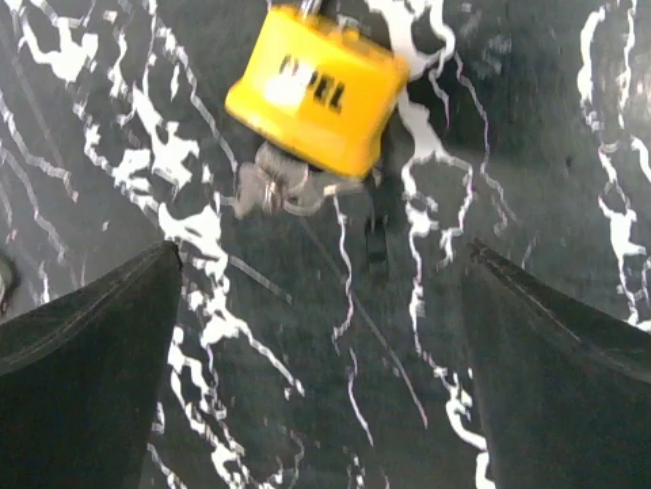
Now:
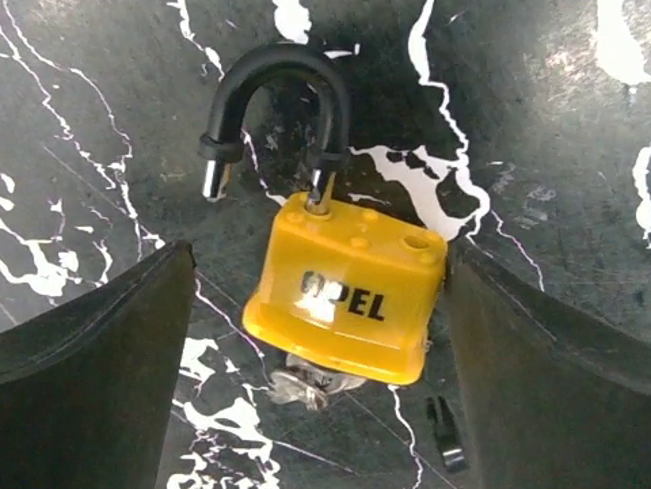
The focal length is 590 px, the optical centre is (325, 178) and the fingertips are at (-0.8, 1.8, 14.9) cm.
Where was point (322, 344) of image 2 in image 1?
[285, 123]
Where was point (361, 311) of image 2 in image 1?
[324, 97]
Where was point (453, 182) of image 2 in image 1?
[427, 19]
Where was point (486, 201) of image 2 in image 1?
[451, 42]
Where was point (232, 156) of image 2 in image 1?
out of view
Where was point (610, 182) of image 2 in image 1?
[560, 42]
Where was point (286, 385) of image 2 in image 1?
[250, 182]
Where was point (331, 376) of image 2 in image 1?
[288, 173]
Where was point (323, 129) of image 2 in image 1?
out of view
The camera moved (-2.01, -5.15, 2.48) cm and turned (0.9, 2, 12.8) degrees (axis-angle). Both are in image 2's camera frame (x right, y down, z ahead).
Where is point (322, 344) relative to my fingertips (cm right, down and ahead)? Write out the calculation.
Match in image 1: (285, 123)
Lens distortion: small
Corrected for the turn = (285, 123) rotated by (-0.9, -2, -12.8) degrees = (254, 145)
Shift in y = 145 − 344 = -199 px
Pixels from centre = 145 − 178 = -33 px
Depth = (focal length × move down − pixels from centre × move ahead) / shift = (590 × (-5.15) − (-33) × 2.48) / (-199) = (-3038.5 − (-81.84)) / (-199) = -2956.66 / (-199) = 14.9 cm
Right of the camera = (x − centre x) × depth / focal length = (322 − 325) × 14.9 / 590 = -0.1 cm
Down from the camera = (y − centre y) × depth / focal length = (344 − 178) × 14.9 / 590 = 4.2 cm
Offset = (right, down, depth) − fingertips = (-0.1, 4.2, 14.9) − (-0.8, 1.8, 14.9) = (0.7, 2.4, 0.0) cm
If I closed now, would that point be between the fingertips? maybe
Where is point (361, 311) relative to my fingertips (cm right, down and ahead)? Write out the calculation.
Match in image 1: (324, 97)
Lens distortion: small
Corrected for the turn = (324, 97) rotated by (-0.9, -2, -12.8) degrees = (287, 111)
Shift in y = 111 − 311 = -200 px
Pixels from centre = 111 − 178 = -67 px
Depth = (focal length × move down − pixels from centre × move ahead) / shift = (590 × (-5.15) − (-67) × 2.48) / (-200) = (-3038.5 − (-166.16)) / (-200) = -2872.34 / (-200) = 14.4 cm
Right of the camera = (x − centre x) × depth / focal length = (361 − 325) × 14.4 / 590 = 0.9 cm
Down from the camera = (y − centre y) × depth / focal length = (311 − 178) × 14.4 / 590 = 3.2 cm
Offset = (right, down, depth) − fingertips = (0.9, 3.2, 14.4) − (-0.8, 1.8, 14.9) = (1.7, 1.4, -0.5) cm
If I closed now, would that point be between the fingertips? yes
